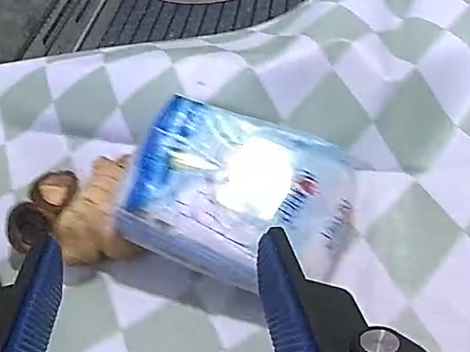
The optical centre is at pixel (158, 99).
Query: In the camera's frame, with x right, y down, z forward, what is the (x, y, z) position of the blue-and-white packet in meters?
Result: (0.023, 0.031, 0.169)
